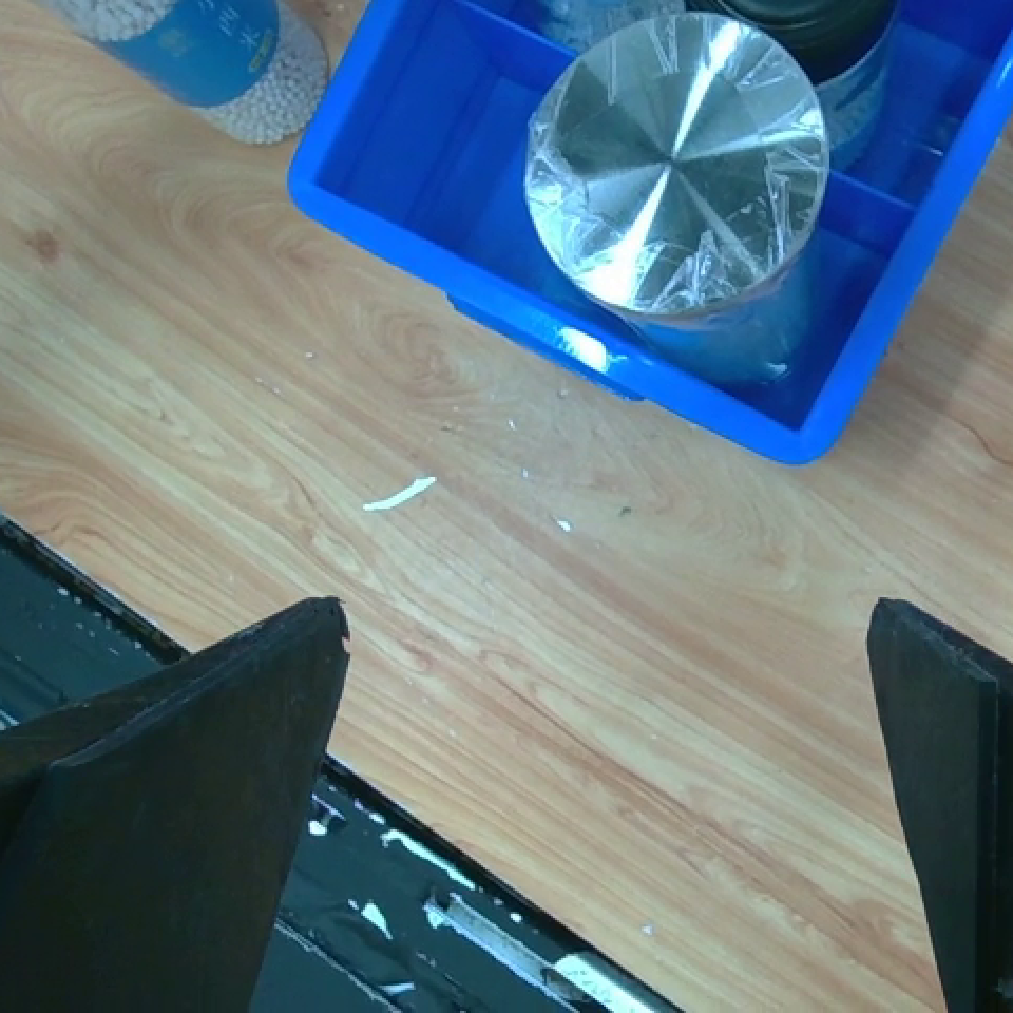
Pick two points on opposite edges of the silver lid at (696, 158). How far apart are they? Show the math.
True span ≈ 6.7 cm
Edge pixels: (533, 213), (821, 117)
Span in the image = √((821 − 533)² + (213 − 117)²) = 304 px
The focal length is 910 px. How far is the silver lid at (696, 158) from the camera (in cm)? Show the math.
Distance = focal length × true span / span in the image = 910 × 6.7 / 304 = 20.1 cm
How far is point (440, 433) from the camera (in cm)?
37.7
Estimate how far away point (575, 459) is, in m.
0.367
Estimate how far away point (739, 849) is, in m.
0.354
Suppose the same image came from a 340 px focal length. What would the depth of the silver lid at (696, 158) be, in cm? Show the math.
Distance = focal length × true span / span in the image = 340 × 6.7 / 304 = 7.5 cm
